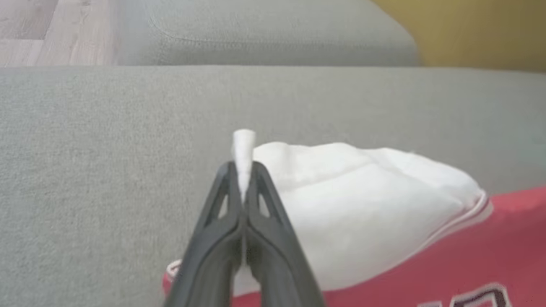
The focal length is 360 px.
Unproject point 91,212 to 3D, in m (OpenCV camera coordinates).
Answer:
(-0.121, 0.040, 0.229)

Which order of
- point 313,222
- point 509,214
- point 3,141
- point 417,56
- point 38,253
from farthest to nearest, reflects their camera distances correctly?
point 417,56 → point 3,141 → point 509,214 → point 38,253 → point 313,222

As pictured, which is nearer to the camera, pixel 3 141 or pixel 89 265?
pixel 89 265

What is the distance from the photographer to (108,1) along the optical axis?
50.29 inches

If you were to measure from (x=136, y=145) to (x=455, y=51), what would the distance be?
677 millimetres

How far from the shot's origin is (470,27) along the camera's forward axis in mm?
687

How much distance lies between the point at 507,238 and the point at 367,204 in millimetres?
160

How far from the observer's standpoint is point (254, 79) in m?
0.397

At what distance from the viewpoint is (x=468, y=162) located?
1.136ft

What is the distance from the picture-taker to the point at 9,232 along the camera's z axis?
0.209 m

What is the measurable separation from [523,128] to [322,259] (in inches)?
15.89

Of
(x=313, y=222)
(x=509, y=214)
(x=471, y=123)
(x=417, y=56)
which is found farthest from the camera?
(x=417, y=56)

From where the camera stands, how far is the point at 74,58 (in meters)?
0.975

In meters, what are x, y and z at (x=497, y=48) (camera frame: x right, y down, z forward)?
(0.436, -0.204, 0.705)

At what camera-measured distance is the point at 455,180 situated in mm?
150

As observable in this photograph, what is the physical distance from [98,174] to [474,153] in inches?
13.40

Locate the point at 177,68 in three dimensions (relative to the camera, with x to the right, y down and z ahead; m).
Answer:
(-0.112, -0.098, 0.398)

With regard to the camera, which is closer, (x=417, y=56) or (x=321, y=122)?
(x=321, y=122)

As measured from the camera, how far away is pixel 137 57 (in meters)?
0.560

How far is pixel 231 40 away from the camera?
54.9 cm

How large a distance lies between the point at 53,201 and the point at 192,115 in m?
0.134

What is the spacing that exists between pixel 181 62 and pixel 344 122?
295mm

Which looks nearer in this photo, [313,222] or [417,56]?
[313,222]
